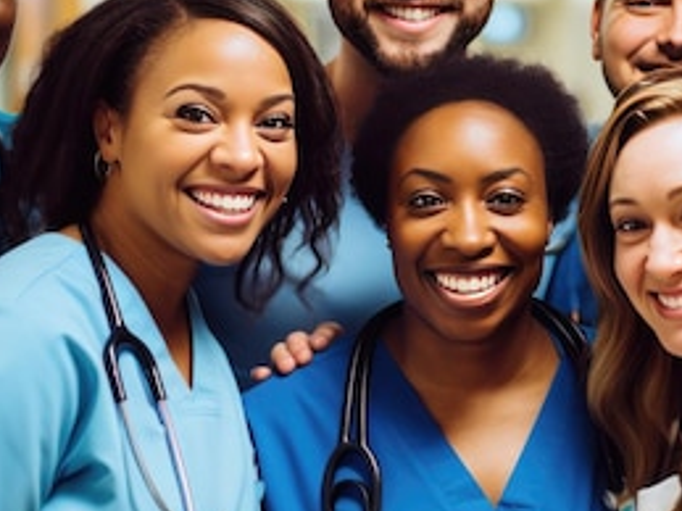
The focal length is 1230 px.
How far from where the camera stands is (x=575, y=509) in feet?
3.86

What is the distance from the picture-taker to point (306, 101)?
3.93 feet

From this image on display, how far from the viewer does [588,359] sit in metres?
1.26

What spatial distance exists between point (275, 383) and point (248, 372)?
5.9 inches

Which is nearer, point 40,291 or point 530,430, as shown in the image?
point 40,291

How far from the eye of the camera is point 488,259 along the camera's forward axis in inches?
47.3

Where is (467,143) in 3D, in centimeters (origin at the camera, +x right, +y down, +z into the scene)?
(13, -11, 122)

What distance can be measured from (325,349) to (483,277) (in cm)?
21

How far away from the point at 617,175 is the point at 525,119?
0.58 ft

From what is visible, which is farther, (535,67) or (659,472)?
(535,67)

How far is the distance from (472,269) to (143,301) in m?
0.32

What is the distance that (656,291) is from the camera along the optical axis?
108 centimetres

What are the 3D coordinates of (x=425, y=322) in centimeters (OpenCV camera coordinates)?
(9, 7, 130)

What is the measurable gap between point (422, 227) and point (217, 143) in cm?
23

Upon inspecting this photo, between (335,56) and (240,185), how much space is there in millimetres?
668

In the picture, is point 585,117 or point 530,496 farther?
point 585,117

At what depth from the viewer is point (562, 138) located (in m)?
1.28

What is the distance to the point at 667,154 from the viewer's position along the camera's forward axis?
1061mm

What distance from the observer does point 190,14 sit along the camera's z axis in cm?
114

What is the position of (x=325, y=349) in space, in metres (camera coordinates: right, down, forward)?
(-0.02, 0.10, 1.32)

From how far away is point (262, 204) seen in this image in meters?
1.17
